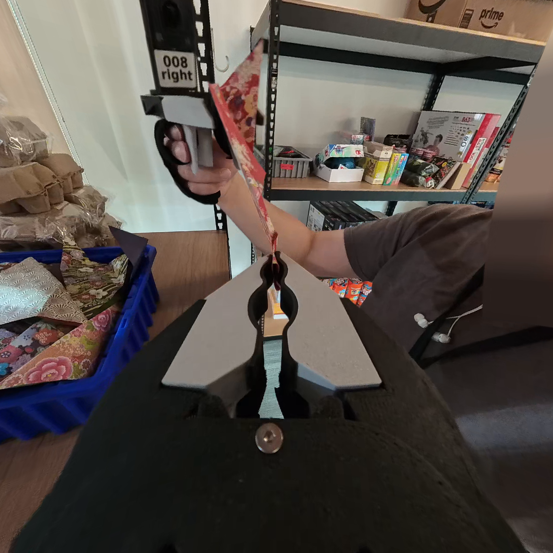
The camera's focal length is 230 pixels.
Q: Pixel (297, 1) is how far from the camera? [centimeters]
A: 75.6
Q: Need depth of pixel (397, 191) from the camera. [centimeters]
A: 124.2
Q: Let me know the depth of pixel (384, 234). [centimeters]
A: 38.9
